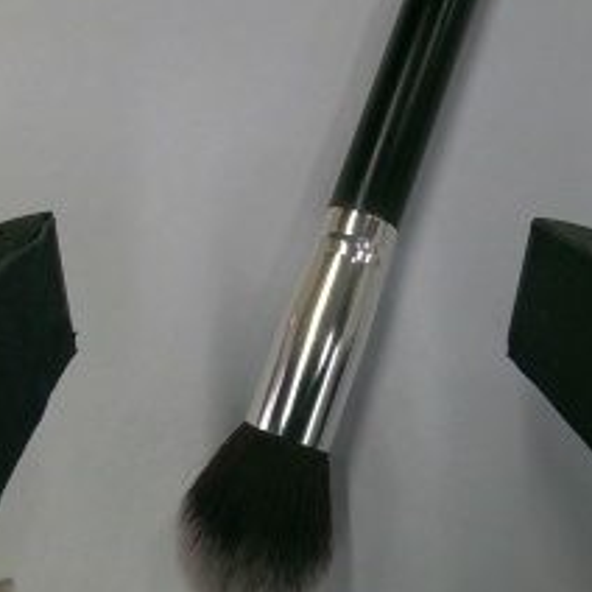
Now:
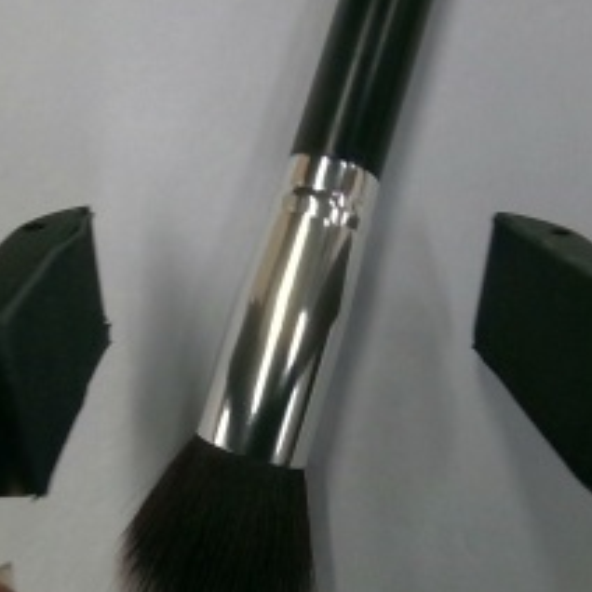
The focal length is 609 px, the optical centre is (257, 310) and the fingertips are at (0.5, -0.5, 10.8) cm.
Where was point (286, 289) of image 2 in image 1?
[319, 309]
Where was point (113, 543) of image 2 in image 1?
[174, 505]
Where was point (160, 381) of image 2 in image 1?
[215, 382]
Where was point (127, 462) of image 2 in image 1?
[186, 445]
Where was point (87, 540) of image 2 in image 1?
[151, 508]
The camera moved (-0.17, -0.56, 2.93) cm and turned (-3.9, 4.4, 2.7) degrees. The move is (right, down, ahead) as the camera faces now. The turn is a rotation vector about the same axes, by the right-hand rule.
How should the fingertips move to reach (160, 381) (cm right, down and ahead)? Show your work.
In image 1: (215, 382)
Lens distortion: small
Corrected for the turn = (215, 382) rotated by (3.9, -4.4, -2.7) degrees = (171, 344)
Disparity in y = 344 - 381 = -37 px
Pixels from centre = 344 - 310 = 34 px
Depth = (focal length · move down - pixels from centre · move ahead) / disparity = (609 · (-0.56) - 34 · 2.93) / (-37) = (-341.04 - 99.62) / (-37) = -440.66 / (-37) = 11.9 cm
Right of the camera = (x - centre x) · depth / focal length = (160 - 257) · 11.9 / 609 = -1.9 cm
Down from the camera = (y - centre y) · depth / focal length = (381 - 310) · 11.9 / 609 = 1.4 cm
Offset = (right, down, depth) - fingertips = (-1.9, 1.4, 11.9) - (0.5, -0.5, 10.8) = (-2.4, 1.9, 1.1) cm
Is that point where the fingertips would close? no
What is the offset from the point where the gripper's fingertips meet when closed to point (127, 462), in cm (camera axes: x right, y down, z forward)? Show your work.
In image 1: (186, 445)
Lens distortion: small
Corrected for the turn = (186, 445) rotated by (3.9, -4.4, -2.7) degrees = (145, 408)
Disparity in y = 408 - 462 = -54 px
Pixels from centre = 408 - 310 = 98 px
Depth = (focal length · move down - pixels from centre · move ahead) / disparity = (609 · (-0.56) - 98 · 2.93) / (-54) = (-341.04 - 287.14) / (-54) = -628.18 / (-54) = 11.6 cm
Right of the camera = (x - centre x) · depth / focal length = (127 - 257) · 11.6 / 609 = -2.5 cm
Down from the camera = (y - centre y) · depth / focal length = (462 - 310) · 11.6 / 609 = 2.9 cm
Offset = (right, down, depth) - fingertips = (-2.5, 2.9, 11.6) - (0.5, -0.5, 10.8) = (-3.0, 3.4, 0.8) cm
Is that point where the fingertips would close? no
